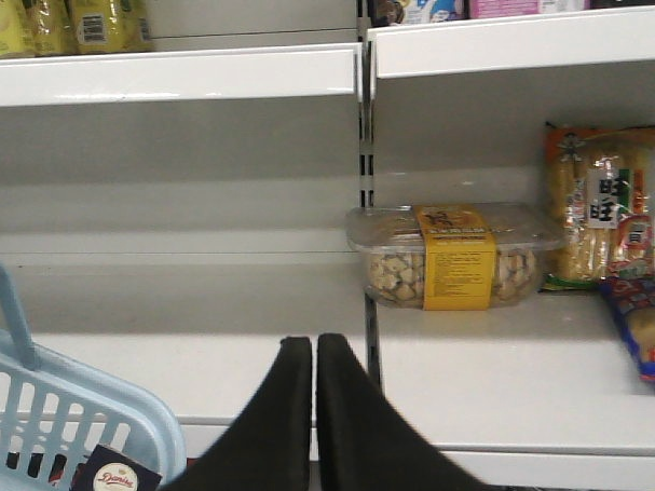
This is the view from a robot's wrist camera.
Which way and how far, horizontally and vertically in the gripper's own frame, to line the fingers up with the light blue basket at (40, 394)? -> Left: 17.0 centimeters, then down: 14.1 centimeters.
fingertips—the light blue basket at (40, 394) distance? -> 28.6 centimeters.
